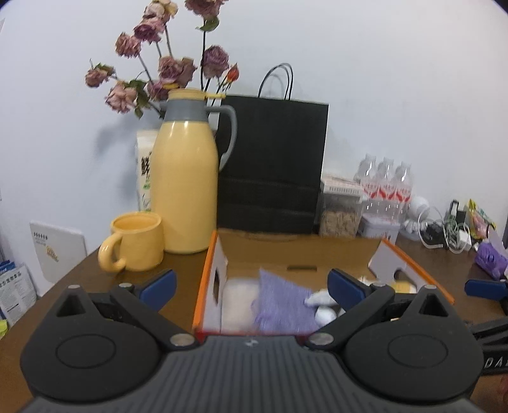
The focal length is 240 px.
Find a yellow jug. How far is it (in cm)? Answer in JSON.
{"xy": [186, 187], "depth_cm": 41.7}
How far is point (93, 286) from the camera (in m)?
0.308
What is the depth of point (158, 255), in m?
0.398
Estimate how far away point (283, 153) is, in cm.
53.4
